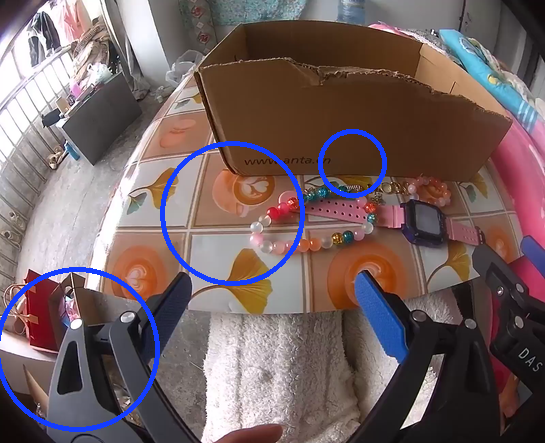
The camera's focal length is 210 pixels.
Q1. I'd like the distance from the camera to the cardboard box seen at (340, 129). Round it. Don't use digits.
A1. Fifteen centimetres.

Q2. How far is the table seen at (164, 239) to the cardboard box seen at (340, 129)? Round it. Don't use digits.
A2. Eighteen centimetres.

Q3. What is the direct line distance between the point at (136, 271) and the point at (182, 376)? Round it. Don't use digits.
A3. Fifty-eight centimetres.

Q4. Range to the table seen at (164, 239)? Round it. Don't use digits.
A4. Seventeen centimetres.

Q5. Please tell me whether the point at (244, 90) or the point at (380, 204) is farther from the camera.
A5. The point at (380, 204).

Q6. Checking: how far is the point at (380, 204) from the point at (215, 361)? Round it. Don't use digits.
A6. Twenty-two centimetres.

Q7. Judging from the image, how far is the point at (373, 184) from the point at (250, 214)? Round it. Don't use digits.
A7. Twelve centimetres.

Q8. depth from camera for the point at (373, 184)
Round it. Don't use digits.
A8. Nineteen centimetres.

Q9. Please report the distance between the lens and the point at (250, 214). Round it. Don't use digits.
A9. Eighteen centimetres.

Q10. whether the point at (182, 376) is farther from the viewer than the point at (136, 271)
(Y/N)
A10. Y.

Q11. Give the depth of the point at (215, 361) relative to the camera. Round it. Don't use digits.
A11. Sixteen centimetres.

